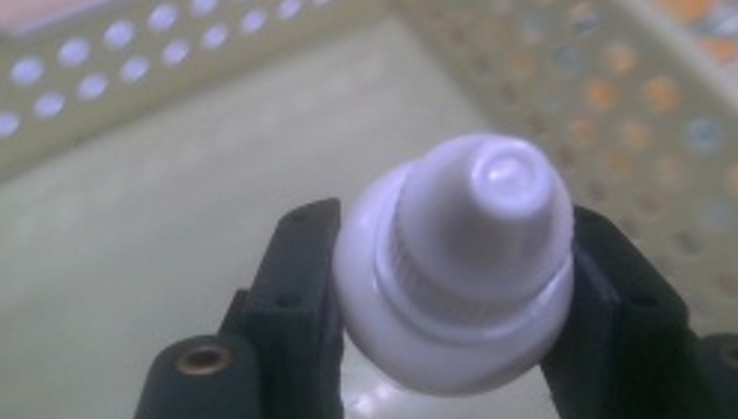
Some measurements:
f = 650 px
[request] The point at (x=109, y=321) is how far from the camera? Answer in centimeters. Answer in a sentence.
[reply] The depth at the point at (x=109, y=321) is 20.1 cm.
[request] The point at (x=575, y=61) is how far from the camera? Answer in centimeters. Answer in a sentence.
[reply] The depth at the point at (x=575, y=61) is 18.5 cm.
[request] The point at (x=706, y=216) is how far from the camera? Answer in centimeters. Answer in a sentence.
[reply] The depth at the point at (x=706, y=216) is 16.7 cm.
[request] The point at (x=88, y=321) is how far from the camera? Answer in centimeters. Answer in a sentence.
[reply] The depth at the point at (x=88, y=321) is 20.1 cm.
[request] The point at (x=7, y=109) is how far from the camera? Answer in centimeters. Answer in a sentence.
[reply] The depth at the point at (x=7, y=109) is 20.8 cm.
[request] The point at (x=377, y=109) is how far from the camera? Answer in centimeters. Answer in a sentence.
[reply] The depth at the point at (x=377, y=109) is 23.7 cm.
